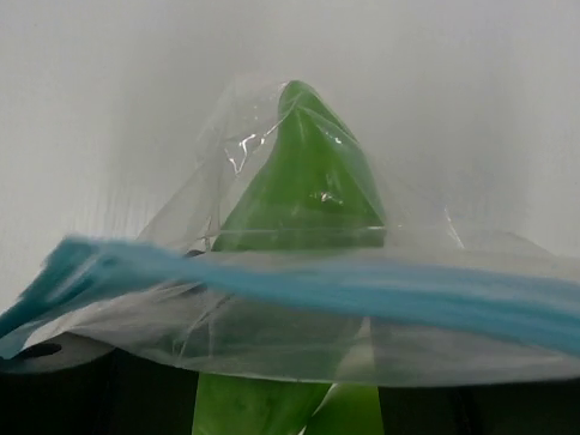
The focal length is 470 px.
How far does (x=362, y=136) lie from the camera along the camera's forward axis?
0.846ft

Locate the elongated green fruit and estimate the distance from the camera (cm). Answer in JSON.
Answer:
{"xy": [302, 186], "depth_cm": 12.5}

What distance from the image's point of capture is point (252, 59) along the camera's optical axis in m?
0.268

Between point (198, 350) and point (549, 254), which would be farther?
point (549, 254)

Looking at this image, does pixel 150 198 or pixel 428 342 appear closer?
pixel 428 342

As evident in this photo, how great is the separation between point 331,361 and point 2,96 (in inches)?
10.54

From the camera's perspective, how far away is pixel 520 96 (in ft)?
0.812

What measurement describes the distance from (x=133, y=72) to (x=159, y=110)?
0.029 metres

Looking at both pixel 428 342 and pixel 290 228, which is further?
pixel 290 228

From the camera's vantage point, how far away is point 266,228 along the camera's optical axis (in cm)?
12.6

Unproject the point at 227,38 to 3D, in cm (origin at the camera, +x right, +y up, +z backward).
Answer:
(-3.7, 10.4, -27.0)

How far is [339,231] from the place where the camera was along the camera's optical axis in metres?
0.129

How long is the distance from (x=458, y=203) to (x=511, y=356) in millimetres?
188

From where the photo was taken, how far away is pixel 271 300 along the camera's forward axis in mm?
128

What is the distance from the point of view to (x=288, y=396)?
0.133m

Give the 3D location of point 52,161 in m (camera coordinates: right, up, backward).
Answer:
(-0.142, 0.034, -0.281)

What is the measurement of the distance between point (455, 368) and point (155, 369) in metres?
0.051

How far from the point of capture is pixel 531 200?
245mm
